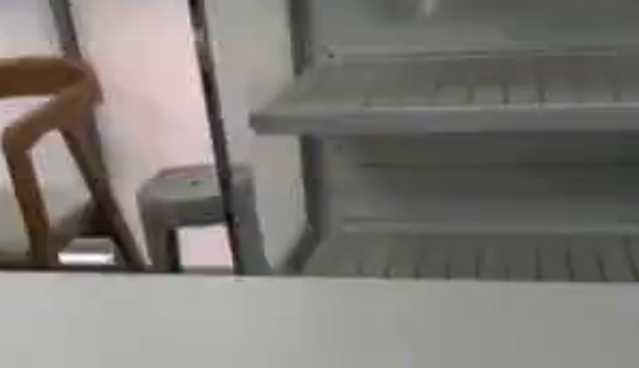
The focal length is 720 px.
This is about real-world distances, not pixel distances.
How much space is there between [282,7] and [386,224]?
1.680ft

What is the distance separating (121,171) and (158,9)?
0.46 meters

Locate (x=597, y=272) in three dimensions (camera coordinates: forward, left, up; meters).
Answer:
(1.322, -0.535, -0.167)

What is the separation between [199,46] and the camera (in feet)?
3.62

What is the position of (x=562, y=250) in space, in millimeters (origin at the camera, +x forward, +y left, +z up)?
(1427, -502, -135)

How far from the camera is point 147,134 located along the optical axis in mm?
1986

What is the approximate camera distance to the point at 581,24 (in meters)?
1.37

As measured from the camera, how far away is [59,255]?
1477 mm

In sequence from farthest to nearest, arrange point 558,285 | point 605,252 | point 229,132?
point 605,252, point 229,132, point 558,285

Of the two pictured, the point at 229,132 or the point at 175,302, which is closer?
the point at 175,302

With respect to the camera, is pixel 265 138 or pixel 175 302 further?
pixel 265 138

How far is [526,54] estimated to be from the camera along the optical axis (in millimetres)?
1405

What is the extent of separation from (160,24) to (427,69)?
801 millimetres

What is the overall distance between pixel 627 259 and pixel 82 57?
1.44m

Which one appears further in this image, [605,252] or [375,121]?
[605,252]

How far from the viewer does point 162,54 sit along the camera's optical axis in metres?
1.90

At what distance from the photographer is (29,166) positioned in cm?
141.1

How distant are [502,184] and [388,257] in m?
0.29

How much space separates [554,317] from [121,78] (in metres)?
1.71

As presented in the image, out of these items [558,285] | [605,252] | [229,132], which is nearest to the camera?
[558,285]

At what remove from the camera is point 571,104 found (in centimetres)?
109.5

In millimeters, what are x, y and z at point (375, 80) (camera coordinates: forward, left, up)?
(1336, -106, 186)

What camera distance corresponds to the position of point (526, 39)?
1402 millimetres
